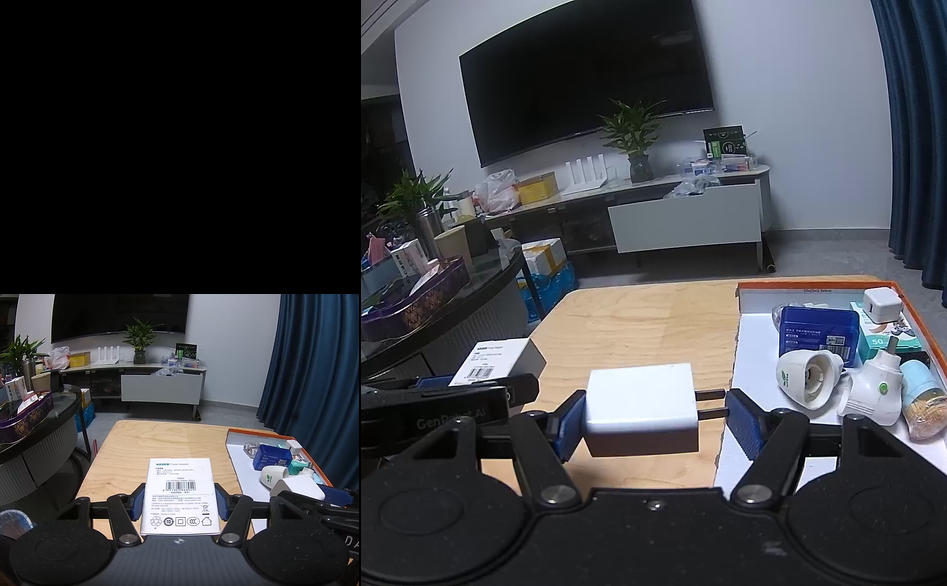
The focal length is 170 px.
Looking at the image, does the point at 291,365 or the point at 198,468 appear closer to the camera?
the point at 198,468

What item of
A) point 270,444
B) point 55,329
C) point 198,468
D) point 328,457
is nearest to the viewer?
point 198,468

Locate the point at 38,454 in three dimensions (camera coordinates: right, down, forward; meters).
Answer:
(-0.442, 0.040, 0.405)

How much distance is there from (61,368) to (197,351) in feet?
4.191

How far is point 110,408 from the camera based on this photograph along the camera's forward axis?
61.21 inches

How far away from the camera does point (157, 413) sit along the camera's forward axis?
5.027 ft

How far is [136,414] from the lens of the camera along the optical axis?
1.489 meters

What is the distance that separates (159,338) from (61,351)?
0.932 meters

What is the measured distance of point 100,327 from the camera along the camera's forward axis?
123.7cm

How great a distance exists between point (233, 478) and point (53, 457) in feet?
1.843

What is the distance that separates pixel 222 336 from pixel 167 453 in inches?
59.27

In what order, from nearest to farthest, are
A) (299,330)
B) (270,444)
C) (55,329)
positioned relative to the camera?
(270,444) < (299,330) < (55,329)

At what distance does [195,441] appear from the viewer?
0.477 m

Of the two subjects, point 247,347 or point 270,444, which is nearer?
point 270,444

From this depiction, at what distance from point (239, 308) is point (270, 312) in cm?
35.7

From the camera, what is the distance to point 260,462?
0.374 metres

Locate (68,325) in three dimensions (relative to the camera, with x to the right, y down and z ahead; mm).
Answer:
(-1083, -1140, 1156)

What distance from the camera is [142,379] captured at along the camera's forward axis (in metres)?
1.178

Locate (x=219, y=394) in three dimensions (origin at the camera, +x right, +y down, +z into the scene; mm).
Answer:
(417, -480, 1765)

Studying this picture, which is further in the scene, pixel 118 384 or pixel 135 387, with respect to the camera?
pixel 118 384

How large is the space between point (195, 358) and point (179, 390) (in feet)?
1.483

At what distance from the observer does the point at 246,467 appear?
0.394 meters

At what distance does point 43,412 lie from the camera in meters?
0.382
